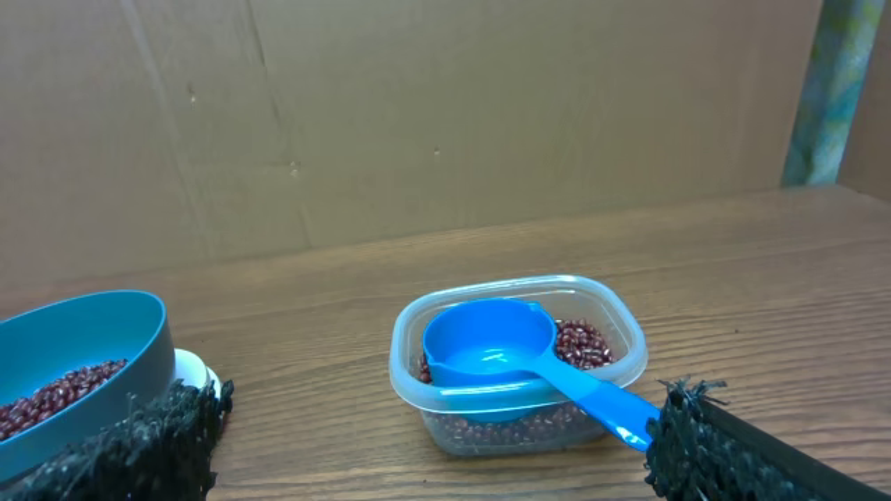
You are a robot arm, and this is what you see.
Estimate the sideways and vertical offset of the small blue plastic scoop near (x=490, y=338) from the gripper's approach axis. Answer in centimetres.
3.5 centimetres to the right and 13.0 centimetres down
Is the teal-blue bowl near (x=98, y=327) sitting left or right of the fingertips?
left
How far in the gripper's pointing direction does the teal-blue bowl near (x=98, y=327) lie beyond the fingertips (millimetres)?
225 millimetres
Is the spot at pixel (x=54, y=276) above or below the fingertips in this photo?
above
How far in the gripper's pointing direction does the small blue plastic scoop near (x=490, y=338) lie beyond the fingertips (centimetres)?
20.7 centimetres
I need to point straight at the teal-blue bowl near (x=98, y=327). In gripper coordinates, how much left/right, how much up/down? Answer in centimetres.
27.6 centimetres to the left and 13.5 centimetres down
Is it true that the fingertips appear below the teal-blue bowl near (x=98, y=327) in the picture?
yes
